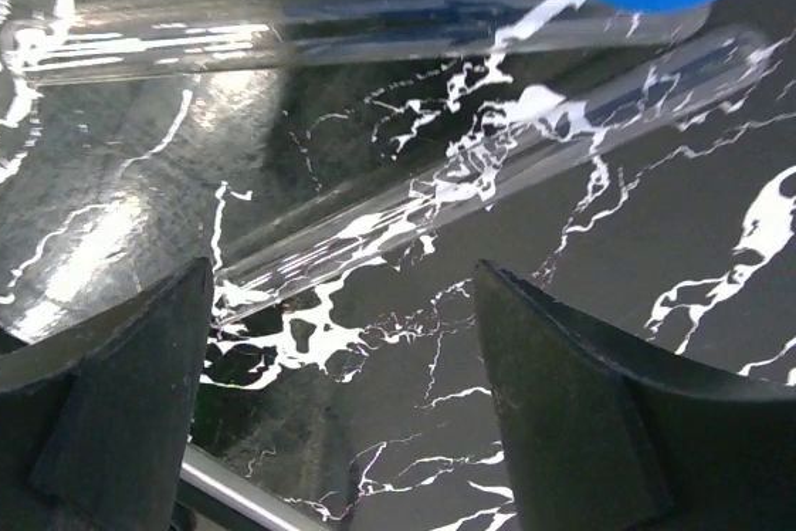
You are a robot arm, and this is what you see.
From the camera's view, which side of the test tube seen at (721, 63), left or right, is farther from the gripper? right
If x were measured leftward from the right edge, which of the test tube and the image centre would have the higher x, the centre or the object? the centre
